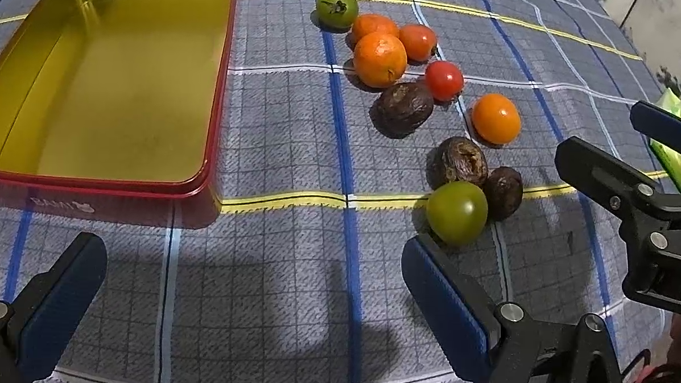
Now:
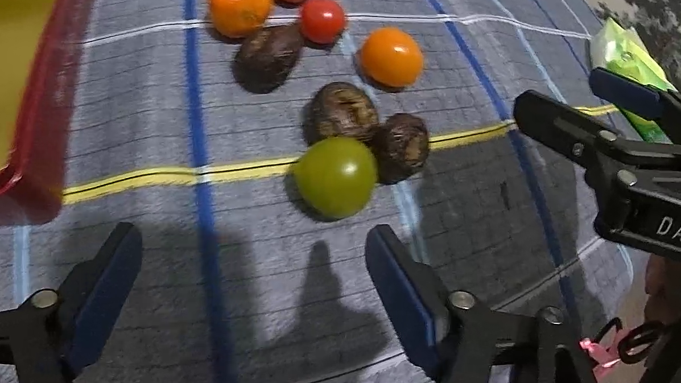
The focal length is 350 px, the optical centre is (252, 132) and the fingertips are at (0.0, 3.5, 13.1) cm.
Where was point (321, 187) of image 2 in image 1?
[446, 221]
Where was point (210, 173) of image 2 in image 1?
[355, 201]
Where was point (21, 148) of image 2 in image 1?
[211, 160]
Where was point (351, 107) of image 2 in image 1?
[470, 158]
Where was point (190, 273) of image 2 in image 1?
[338, 282]
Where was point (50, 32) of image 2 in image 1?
[227, 58]
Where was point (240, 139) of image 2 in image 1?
[379, 175]
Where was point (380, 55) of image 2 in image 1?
[488, 116]
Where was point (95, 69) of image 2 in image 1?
[247, 96]
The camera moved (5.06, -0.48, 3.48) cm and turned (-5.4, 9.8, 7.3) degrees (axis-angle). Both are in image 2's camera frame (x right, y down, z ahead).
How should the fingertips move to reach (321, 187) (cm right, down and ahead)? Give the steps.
Match in image 1: (446, 221)
Lens distortion: too large to triangulate
Depth ≈ 14.4 cm
Right of the camera = (x - centre x) · depth / focal length = (321 - 252) · 14.4 / 350 = 2.8 cm
Down from the camera = (y - centre y) · depth / focal length = (187 - 132) · 14.4 / 350 = 2.3 cm
From the fingertips = (right, down, depth) - fingertips = (2.8, 2.3, 14.4) - (0.0, 3.5, 13.1) = (2.8, -1.2, 1.3) cm
Between the fingers? no
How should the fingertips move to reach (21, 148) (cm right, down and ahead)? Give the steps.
Match in image 1: (211, 160)
Lens distortion: too large to triangulate
Depth ≈ 12.3 cm
Right of the camera ≈ -9.6 cm
Down from the camera ≈ 0.7 cm
From the fingertips = (right, down, depth) - fingertips = (-9.6, 0.7, 12.3) - (0.0, 3.5, 13.1) = (-9.6, -2.8, -0.8) cm
Between the fingers? no
